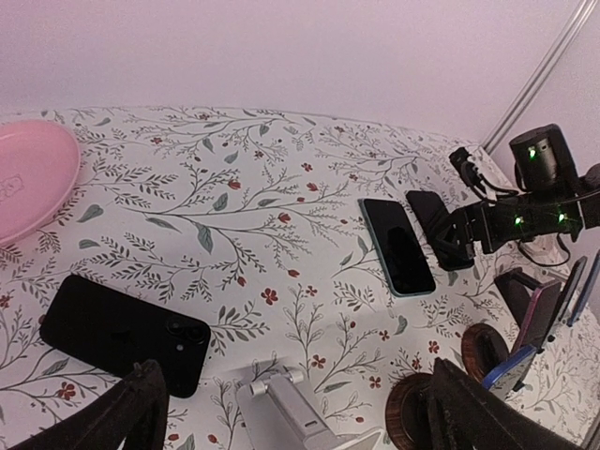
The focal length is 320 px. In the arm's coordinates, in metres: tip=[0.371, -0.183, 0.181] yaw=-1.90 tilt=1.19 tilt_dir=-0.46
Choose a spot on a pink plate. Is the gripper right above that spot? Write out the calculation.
Pink plate: pixel (40, 155)
Going straight down, the gripper lands at: (228, 422)
Gap right in the picture ≈ -0.280 m
Gap up in the picture ≈ 0.236 m
Picture right, in the arm's axes = (cos(yaw), sin(yaw)) = (cos(-1.90), sin(-1.90)) = (-0.323, -0.946)
Picture up, in the arm's axes = (-sin(yaw), cos(yaw)) = (0.946, -0.323)
Move = gap right · picture right + gap up · picture up = -0.280 · (-0.323, -0.946) + 0.236 · (0.946, -0.323) = (0.314, 0.189) m
New position = tip + move = (0.371, -0.183) + (0.314, 0.189) = (0.685, 0.006) m
Length of the move = √(0.314² + 0.189²) = 0.366 m
Lined up (within 0.02 m)? 0.366 ≥ 0.02, so no
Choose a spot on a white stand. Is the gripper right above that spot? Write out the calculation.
White stand: pixel (277, 405)
Going straight down, the gripper lands at: (228, 422)
Gap right in the picture ≈ 0.032 m
Gap up in the picture ≈ 0.013 m
Picture right, in the arm's axes = (cos(yaw), sin(yaw)) = (cos(-1.90), sin(-1.90)) = (-0.323, -0.946)
Picture up, in the arm's axes = (-sin(yaw), cos(yaw)) = (0.946, -0.323)
Move = gap right · picture right + gap up · picture up = 0.032 · (-0.323, -0.946) + 0.013 · (0.946, -0.323) = (0.002, -0.034) m
New position = tip + move = (0.371, -0.183) + (0.002, -0.034) = (0.373, -0.217) m
Length of the move = √(0.002² + (-0.034)²) = 0.034 m
Lined up (within 0.02 m)? 0.034 ≥ 0.02, so no
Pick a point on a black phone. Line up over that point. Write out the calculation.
Black phone: pixel (107, 328)
Going straight down, the gripper lands at: (228, 422)
Gap right in the picture ≈ -0.112 m
Gap up in the picture ≈ 0.058 m
Picture right, in the arm's axes = (cos(yaw), sin(yaw)) = (cos(-1.90), sin(-1.90)) = (-0.323, -0.946)
Picture up, in the arm's axes = (-sin(yaw), cos(yaw)) = (0.946, -0.323)
Move = gap right · picture right + gap up · picture up = -0.112 · (-0.323, -0.946) + 0.058 · (0.946, -0.323) = (0.091, 0.087) m
New position = tip + move = (0.371, -0.183) + (0.091, 0.087) = (0.462, -0.096) m
Length of the move = √(0.091² + 0.087²) = 0.126 m
Lined up already (within 0.02 m)? 0.126 ≥ 0.02, so no
